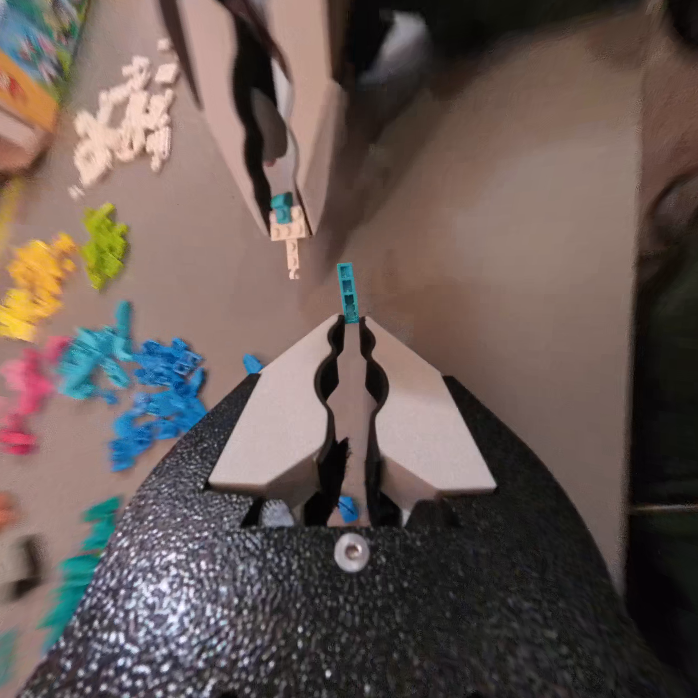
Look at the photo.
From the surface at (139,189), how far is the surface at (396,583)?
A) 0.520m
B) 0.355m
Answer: B) 0.355m
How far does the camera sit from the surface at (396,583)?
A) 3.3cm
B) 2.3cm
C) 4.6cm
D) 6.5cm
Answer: C) 4.6cm
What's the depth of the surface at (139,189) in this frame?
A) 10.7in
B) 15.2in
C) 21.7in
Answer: A) 10.7in
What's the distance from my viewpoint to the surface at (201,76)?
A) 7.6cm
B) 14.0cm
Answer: B) 14.0cm
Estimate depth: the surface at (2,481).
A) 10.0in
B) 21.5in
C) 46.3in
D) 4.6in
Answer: A) 10.0in
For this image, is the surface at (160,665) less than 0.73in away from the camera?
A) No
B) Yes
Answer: A) No
